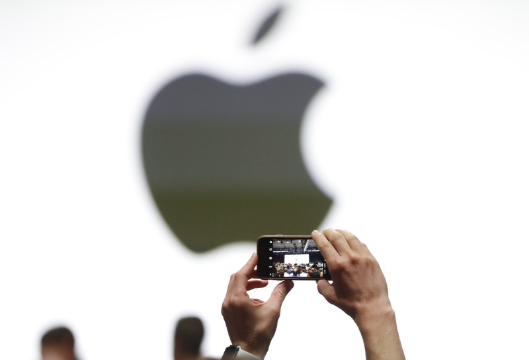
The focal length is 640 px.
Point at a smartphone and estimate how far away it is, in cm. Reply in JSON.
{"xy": [290, 258], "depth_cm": 100.3}
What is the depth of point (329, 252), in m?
0.862
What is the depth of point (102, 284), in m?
1.179
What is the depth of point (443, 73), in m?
1.208
